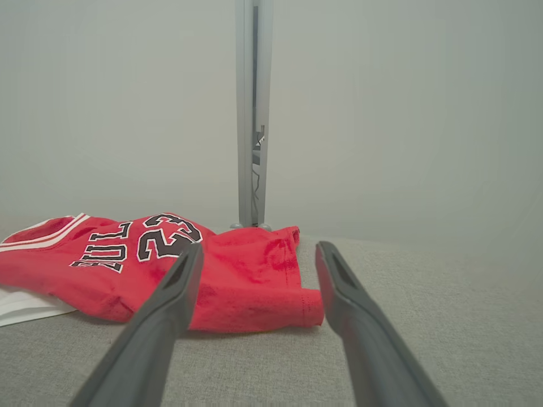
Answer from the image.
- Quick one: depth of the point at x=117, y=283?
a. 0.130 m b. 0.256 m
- b.
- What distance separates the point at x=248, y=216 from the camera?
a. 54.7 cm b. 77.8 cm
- b.
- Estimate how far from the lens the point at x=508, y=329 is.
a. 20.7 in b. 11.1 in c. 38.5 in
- b.
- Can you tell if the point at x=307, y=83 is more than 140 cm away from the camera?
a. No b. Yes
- a.
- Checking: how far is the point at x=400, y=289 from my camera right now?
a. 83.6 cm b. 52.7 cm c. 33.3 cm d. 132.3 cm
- c.
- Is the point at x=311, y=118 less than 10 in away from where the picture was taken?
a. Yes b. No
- b.
